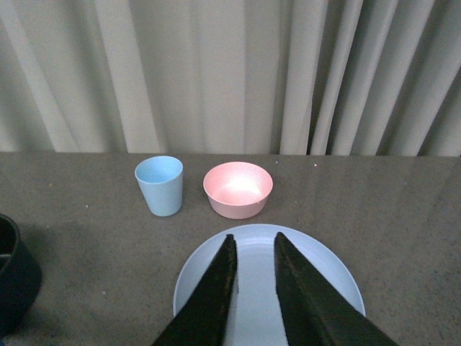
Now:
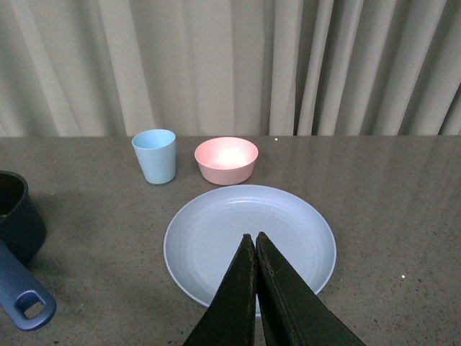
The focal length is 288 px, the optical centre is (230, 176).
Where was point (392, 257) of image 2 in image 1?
[424, 317]
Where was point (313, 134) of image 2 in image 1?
[328, 153]
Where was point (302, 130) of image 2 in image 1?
[316, 148]
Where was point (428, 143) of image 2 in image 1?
[450, 167]
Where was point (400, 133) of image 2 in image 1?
[421, 153]
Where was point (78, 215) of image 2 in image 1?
[77, 255]
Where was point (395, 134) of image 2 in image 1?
[416, 154]
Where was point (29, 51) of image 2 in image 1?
[21, 63]
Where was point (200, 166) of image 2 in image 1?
[210, 198]
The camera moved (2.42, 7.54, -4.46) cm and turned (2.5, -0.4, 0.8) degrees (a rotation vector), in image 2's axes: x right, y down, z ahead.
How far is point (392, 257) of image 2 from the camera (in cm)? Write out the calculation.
In image 1: (424, 317)
Lens distortion: small
Without the rotation = (424, 317) rotated by (-2.5, 0.4, -0.8) degrees = (433, 331)
Shift in y = 331 - 257 = 74 px
Pixels from centre = 331 - 176 = 155 px
Depth = (focal length * move down - pixels from centre * move ahead) / shift = (288 * 7.54 - 155 * (-4.46)) / 74 = (2171.52 - (-691.3)) / 74 = 2862.82 / 74 = 38.7 cm
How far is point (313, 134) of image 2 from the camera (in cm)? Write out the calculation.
In image 1: (328, 153)
Lens distortion: small
Without the rotation = (328, 153) rotated by (-2.5, 0.4, -0.8) degrees = (330, 164)
Shift in y = 164 - 134 = 30 px
Pixels from centre = 164 - 176 = -12 px
Depth = (focal length * move down - pixels from centre * move ahead) / shift = (288 * 7.54 - (-12) * (-4.46)) / 30 = (2171.52 - 53.52) / 30 = 2118 / 30 = 70.6 cm
